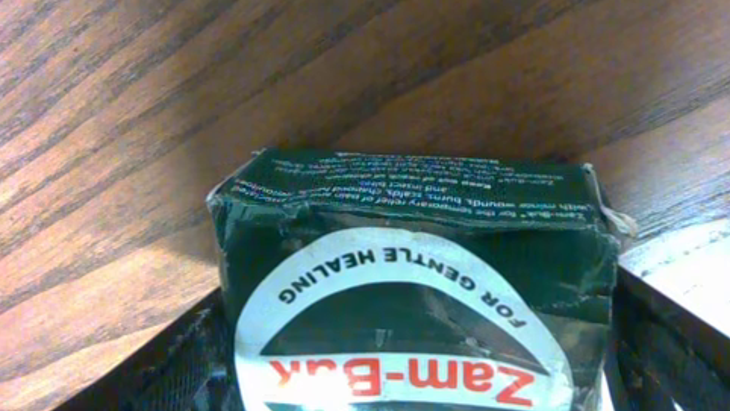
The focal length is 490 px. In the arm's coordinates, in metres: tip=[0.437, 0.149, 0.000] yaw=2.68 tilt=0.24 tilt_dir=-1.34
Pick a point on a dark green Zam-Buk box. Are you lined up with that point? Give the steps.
Dark green Zam-Buk box: pixel (417, 267)
Spot straight below the gripper: (403, 318)
Gap right in the image ≈ 0.005 m
Gap up in the image ≈ 0.020 m
Image right, in the arm's axes = (cos(yaw), sin(yaw)) = (cos(2.68), sin(2.68)) = (-0.895, 0.445)
Image up, in the arm's axes = (-sin(yaw), cos(yaw)) = (-0.445, -0.895)
Move = gap right × image right + gap up × image up = 0.005 × (-0.895, 0.445) + 0.020 × (-0.445, -0.895) = (-0.013, -0.016) m
Goal = tip + move = (0.437, 0.149) + (-0.013, -0.016) = (0.424, 0.133) m
Distance to move = √((-0.013)² + (-0.016)²) = 0.021 m
Lined up (within 0.02 m)? 0.021 ≥ 0.02, so no
